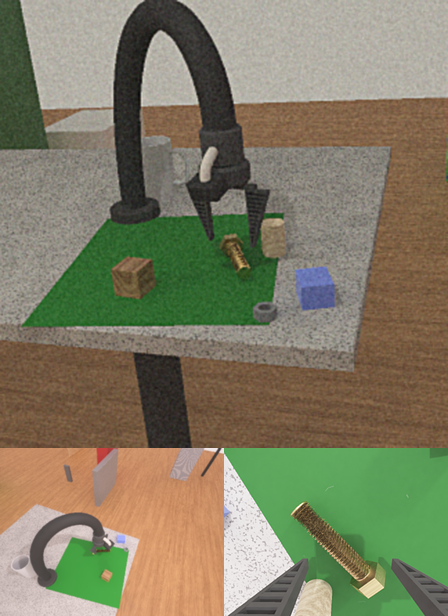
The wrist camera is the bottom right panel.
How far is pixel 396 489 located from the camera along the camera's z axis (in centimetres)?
11.9

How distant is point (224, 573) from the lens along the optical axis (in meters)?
0.150

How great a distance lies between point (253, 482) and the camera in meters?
0.119

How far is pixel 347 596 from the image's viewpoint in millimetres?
156

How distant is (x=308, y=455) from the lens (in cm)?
11.2

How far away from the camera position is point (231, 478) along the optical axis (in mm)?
119

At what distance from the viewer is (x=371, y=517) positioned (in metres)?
0.127

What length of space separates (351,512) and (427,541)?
0.279ft

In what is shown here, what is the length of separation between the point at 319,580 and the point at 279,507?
0.091 meters

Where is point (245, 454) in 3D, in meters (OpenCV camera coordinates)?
(-0.081, -0.069, 0.113)

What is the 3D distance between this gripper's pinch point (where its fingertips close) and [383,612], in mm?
109

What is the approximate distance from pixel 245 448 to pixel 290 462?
0.131ft

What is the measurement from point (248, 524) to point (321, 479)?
89mm

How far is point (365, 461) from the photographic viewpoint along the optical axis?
0.371 feet

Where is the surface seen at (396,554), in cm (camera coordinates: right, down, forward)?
(6.6, 2.5, 13.9)

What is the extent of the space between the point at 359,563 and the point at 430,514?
8.4 cm

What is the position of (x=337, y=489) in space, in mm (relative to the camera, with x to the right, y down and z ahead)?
(1, -41, 120)

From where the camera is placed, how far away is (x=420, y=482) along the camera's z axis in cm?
11.7

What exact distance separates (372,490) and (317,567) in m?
0.100
